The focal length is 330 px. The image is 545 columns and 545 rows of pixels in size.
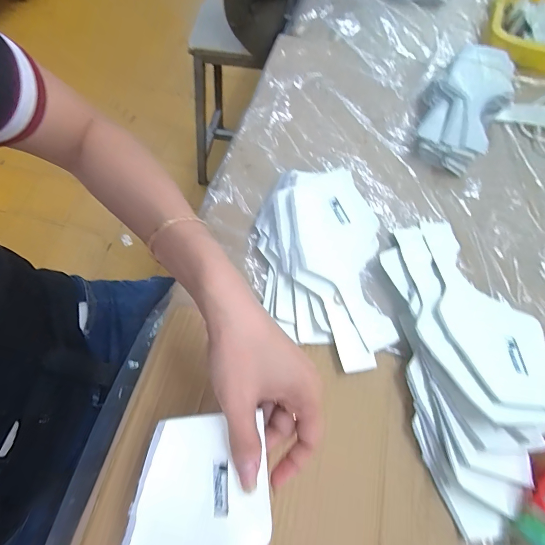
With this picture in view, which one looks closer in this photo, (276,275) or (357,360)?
(357,360)

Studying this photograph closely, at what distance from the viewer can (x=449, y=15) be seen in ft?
1.848

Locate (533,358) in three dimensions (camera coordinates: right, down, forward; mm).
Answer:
(238, 79, 301)

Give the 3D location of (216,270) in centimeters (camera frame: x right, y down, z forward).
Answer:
(-3.7, -0.2, 21.9)

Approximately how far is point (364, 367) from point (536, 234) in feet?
0.870

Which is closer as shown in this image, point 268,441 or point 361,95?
point 268,441

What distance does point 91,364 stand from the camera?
36.4 cm

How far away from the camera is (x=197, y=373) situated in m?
0.310

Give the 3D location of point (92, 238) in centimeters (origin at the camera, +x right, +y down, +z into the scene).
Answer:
(-64.6, -12.1, 118.4)

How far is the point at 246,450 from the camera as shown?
208mm

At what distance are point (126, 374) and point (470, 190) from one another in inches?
17.35

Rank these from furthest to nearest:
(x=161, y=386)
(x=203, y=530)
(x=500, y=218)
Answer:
(x=500, y=218), (x=161, y=386), (x=203, y=530)

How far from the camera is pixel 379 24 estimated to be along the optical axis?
0.543m

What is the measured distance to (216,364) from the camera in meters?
0.203

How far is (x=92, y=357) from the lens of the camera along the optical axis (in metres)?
0.371

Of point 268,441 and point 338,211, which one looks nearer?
point 268,441

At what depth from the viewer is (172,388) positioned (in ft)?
0.997

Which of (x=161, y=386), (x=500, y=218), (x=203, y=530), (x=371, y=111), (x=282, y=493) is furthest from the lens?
(x=371, y=111)

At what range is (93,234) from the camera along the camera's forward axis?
46.72 inches

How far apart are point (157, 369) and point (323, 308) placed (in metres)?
0.170

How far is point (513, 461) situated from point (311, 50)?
58.9 cm

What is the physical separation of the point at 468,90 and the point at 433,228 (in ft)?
0.638

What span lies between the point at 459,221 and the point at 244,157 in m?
0.278
